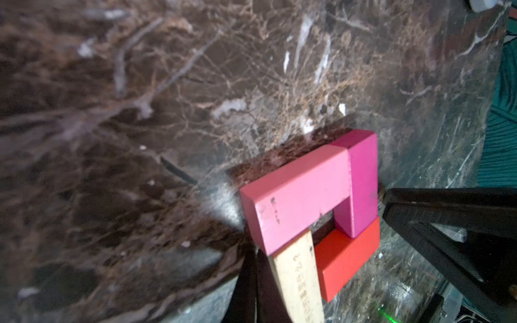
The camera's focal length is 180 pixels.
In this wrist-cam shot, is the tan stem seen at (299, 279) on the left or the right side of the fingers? Right.
